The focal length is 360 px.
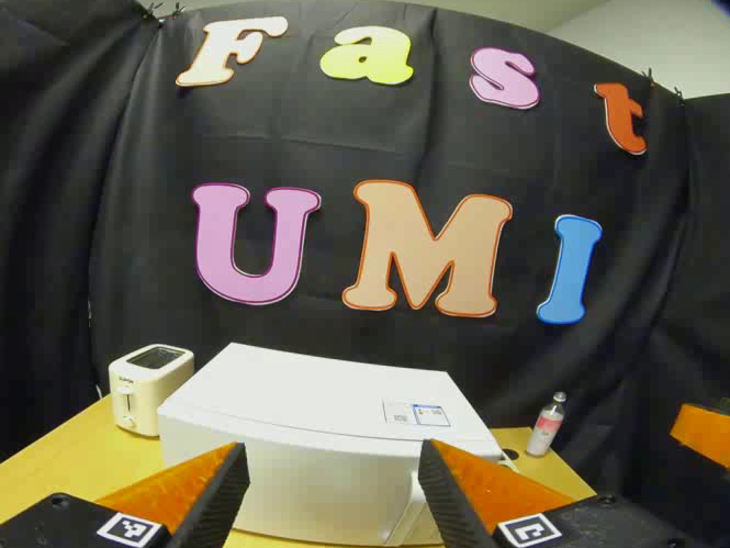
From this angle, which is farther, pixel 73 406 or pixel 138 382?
pixel 73 406

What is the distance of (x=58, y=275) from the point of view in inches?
25.58

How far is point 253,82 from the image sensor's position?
2.555 feet

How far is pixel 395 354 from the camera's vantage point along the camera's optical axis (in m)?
0.765

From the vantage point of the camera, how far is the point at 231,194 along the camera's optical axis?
30.42 inches

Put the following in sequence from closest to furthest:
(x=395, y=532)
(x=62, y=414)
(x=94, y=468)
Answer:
(x=395, y=532)
(x=94, y=468)
(x=62, y=414)

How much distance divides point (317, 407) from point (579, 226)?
0.776m

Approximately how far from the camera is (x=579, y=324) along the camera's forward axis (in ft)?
2.576

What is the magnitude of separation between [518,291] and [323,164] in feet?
1.860

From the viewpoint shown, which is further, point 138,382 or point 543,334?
point 543,334

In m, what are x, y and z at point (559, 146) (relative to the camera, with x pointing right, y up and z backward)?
(0.525, 0.389, -0.779)

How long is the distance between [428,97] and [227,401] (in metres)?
0.870

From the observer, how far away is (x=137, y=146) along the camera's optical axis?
0.750 m

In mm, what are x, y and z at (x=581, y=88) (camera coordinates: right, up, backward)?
(661, 634, -758)

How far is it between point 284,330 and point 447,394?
41.6cm

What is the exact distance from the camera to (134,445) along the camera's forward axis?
0.500 m

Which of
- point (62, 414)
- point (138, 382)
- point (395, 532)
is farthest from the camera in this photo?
point (62, 414)

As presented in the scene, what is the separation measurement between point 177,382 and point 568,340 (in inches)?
36.66

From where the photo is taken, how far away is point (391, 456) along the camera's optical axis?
0.318 m

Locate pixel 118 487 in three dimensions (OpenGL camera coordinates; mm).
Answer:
(-400, -398, -365)

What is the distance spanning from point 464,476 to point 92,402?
1.153 m

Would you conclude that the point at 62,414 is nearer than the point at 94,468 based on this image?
No

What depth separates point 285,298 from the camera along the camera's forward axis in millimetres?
772
